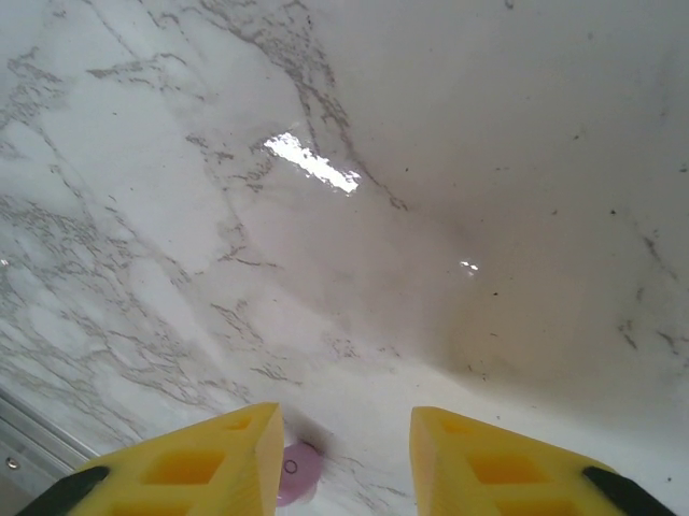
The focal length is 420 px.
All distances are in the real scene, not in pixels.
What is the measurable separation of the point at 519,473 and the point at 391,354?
41mm

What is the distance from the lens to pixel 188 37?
0.083 metres

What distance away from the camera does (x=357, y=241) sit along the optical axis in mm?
92

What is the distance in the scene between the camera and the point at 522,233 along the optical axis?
0.077 m

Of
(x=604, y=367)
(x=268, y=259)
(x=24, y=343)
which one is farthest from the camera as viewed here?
(x=24, y=343)

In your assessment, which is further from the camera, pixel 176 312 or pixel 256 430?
pixel 176 312

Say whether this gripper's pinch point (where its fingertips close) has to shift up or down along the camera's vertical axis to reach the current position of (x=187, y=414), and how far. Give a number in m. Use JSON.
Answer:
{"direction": "down", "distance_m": 0.024}

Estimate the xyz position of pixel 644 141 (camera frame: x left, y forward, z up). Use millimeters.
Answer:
(-45, 63, 18)

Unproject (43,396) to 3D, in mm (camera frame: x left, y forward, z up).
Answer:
(149, 205, -68)

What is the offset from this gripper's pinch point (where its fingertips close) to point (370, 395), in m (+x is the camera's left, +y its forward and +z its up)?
(-0.006, 0.021, -0.002)

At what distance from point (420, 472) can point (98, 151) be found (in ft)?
0.357

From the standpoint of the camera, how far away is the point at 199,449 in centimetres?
7.0

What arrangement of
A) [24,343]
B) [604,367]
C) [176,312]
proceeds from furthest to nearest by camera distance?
1. [24,343]
2. [176,312]
3. [604,367]

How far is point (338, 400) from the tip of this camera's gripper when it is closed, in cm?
2.8

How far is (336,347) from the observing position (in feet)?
0.363

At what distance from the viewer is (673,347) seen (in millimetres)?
77

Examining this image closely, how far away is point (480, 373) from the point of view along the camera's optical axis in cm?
9.7

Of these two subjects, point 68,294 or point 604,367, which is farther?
point 68,294

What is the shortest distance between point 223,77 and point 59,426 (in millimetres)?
222

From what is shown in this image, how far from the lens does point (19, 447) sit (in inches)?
10.31

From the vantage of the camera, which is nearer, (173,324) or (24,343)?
(173,324)

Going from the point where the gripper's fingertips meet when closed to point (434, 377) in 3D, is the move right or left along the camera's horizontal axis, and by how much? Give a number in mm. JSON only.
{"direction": "right", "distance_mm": 21}

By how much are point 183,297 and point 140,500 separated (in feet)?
0.242

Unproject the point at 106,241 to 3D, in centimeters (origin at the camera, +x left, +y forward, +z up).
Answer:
(7.2, 12.6, 0.5)

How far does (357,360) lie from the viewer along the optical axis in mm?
110

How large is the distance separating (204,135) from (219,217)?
0.066ft

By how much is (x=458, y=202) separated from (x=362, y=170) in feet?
0.064
